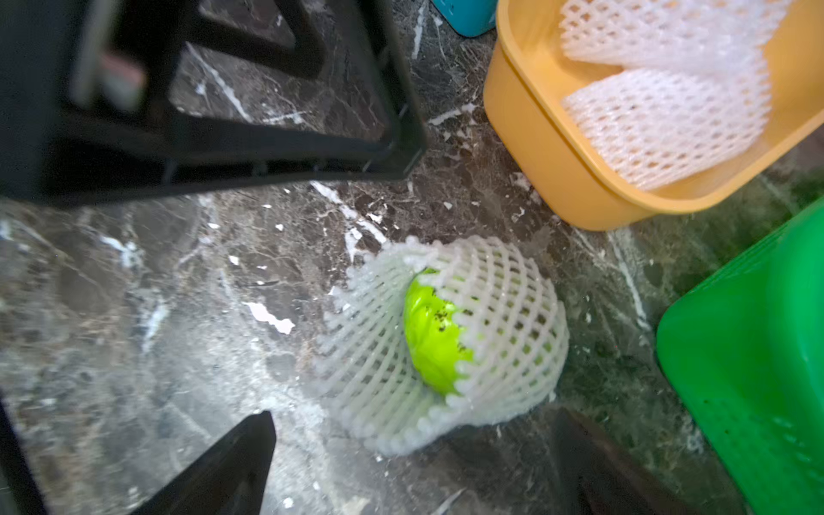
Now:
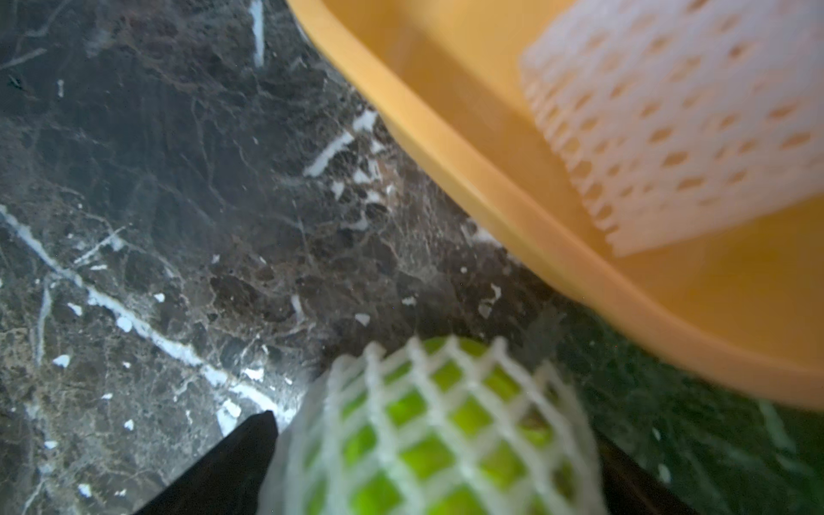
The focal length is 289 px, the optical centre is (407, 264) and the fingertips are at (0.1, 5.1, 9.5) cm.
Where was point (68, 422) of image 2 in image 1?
[231, 215]
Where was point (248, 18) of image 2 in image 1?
[412, 33]
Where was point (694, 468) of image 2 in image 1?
[602, 317]
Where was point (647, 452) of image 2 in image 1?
[582, 306]
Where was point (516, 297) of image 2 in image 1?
[531, 216]
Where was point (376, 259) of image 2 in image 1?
[461, 177]
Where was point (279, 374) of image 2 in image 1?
[391, 221]
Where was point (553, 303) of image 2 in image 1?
[549, 224]
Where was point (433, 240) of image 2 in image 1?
[494, 177]
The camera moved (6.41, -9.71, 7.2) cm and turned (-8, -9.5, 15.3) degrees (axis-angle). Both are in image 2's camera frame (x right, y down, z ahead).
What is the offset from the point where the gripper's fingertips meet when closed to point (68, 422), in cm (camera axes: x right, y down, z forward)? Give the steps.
Match in image 1: (231, 215)
Lens distortion: small
Without the rotation = (231, 215) rotated by (8, 9.5, -15.3) degrees = (277, 218)
Shift in x = 277 − 68 = 209 px
Pixels from centre = 277 − 407 = -130 px
Depth = (focal length × move right − pixels from centre × move ahead) / shift = (289 × 6.41 − (-130) × 7.2) / 209 = (1852.49 − (-936)) / 209 = 2788.49 / 209 = 13.3 cm
Right of the camera ≈ -15.7 cm
Down from the camera ≈ 6.8 cm
Offset = (right, down, depth) − fingertips = (-15.7, 6.8, 13.3) − (0.1, 5.1, 9.5) = (-15.8, 1.7, 3.8) cm
Between the fingers? no
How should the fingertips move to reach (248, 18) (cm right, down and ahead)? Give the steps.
Match in image 1: (412, 33)
Lens distortion: small
Without the rotation = (412, 33) rotated by (8, 9.5, -15.3) degrees = (388, -40)
Shift in x = 388 − 248 = 140 px
Pixels from centre = 388 − 407 = -19 px
Depth = (focal length × move right − pixels from centre × move ahead) / shift = (289 × 6.41 − (-19) × 7.2) / 140 = (1852.49 − (-136.8)) / 140 = 1989.29 / 140 = 14.2 cm
Right of the camera ≈ -7.8 cm
Down from the camera ≈ -11.3 cm
Offset = (right, down, depth) − fingertips = (-7.8, -11.3, 14.2) − (0.1, 5.1, 9.5) = (-7.9, -16.4, 4.7) cm
Between the fingers? no
